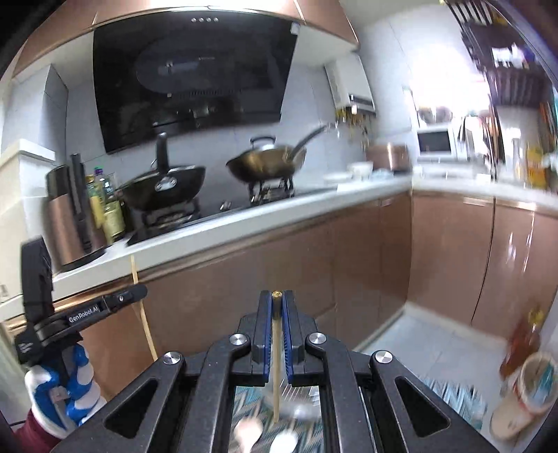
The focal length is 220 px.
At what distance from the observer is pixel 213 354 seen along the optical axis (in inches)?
2.70

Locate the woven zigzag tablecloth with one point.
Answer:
[449, 397]

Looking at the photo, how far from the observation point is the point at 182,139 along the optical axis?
87.2 centimetres

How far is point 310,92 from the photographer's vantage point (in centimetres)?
115.4

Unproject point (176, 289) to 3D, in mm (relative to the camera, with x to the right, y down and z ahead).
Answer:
(-225, 108, 445)

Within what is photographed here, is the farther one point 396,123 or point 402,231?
point 396,123

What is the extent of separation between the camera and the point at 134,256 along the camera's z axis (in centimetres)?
38.1

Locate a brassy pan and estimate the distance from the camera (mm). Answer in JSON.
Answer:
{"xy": [265, 168], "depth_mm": 730}

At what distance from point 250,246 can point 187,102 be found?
717mm

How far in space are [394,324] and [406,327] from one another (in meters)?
0.079

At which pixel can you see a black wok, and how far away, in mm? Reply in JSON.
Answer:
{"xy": [163, 190], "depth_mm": 551}

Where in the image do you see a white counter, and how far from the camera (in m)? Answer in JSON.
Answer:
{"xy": [279, 208], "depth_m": 0.535}

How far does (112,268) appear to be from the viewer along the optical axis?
35.7 centimetres

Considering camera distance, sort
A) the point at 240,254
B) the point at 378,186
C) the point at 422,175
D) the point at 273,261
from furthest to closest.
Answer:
the point at 422,175
the point at 378,186
the point at 273,261
the point at 240,254

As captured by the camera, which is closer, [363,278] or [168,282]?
[168,282]

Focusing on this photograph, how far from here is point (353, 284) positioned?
75.8 centimetres

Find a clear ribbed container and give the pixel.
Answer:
(296, 397)

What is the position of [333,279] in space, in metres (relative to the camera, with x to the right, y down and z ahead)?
(0.195, 0.126, 0.693)

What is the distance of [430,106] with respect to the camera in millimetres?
937

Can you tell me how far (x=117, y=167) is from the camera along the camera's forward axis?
2.439 feet

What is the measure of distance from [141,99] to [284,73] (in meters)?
0.661

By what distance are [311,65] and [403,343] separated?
1.820 metres
